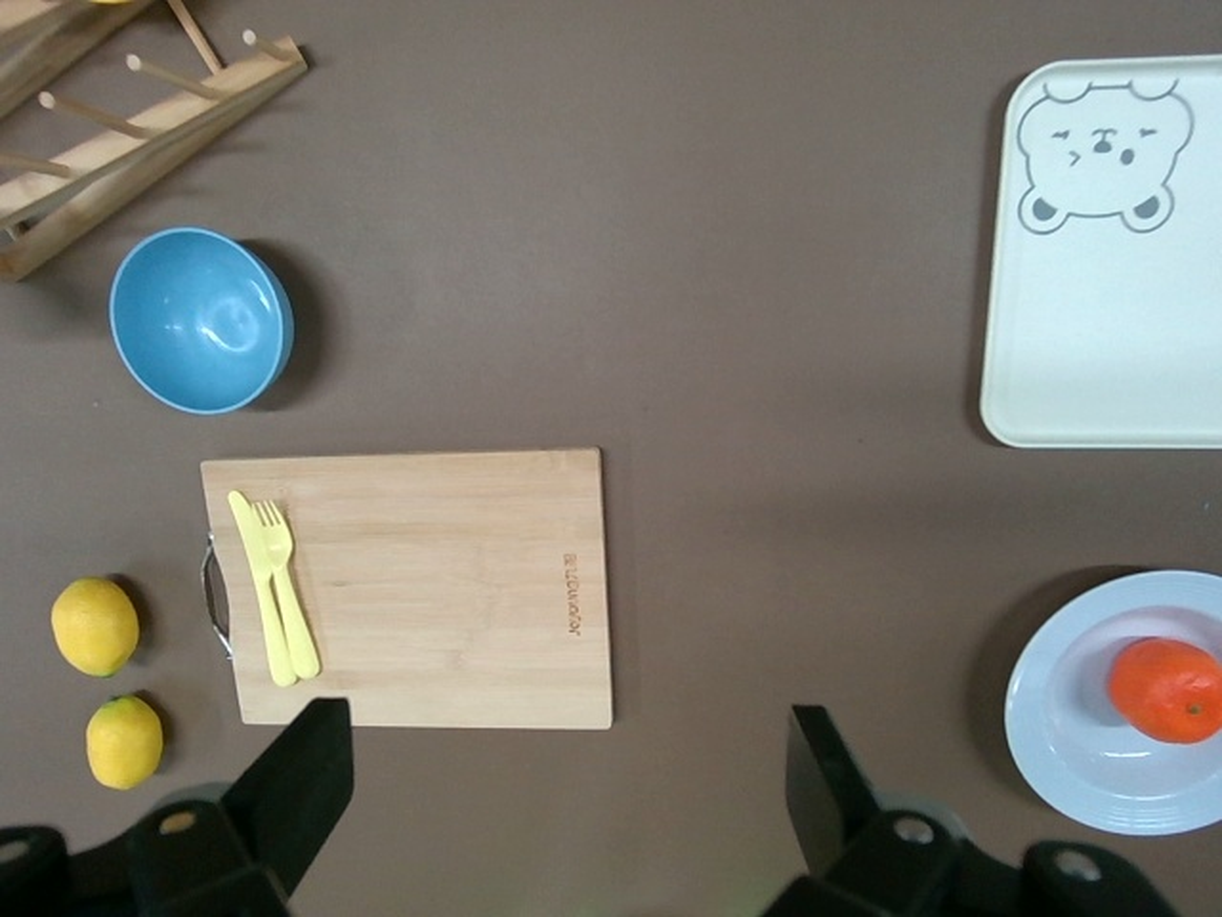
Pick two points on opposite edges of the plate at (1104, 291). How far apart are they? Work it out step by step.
True size: about 26.8 cm
Edge pixels: (1101, 62), (1101, 446)
Apparent size = 446 - 62 = 384 px
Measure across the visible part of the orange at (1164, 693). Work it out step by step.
True size: about 7.4 cm
Edge pixels: (1164, 639), (1164, 740)
Apparent size = 740 - 639 = 101 px
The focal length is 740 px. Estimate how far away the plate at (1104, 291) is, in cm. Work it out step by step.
Distance from the camera = focal length * true size / apparent size = 740 * 26.8 / 384 = 51.6 cm
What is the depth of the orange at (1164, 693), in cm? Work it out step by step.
Distance from the camera = focal length * true size / apparent size = 740 * 7.4 / 101 = 54.2 cm
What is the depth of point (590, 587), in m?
0.597
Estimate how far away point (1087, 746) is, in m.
0.588
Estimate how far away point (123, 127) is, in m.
0.496
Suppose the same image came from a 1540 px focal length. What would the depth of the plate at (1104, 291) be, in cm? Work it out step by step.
Distance from the camera = focal length * true size / apparent size = 1540 * 26.8 / 384 = 107.5 cm
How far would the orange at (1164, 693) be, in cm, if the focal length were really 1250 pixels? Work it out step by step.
Distance from the camera = focal length * true size / apparent size = 1250 * 7.4 / 101 = 91.6 cm
